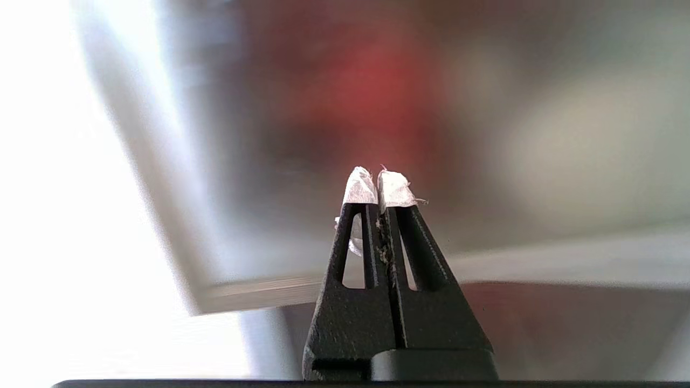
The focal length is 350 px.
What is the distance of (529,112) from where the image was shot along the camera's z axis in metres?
0.294
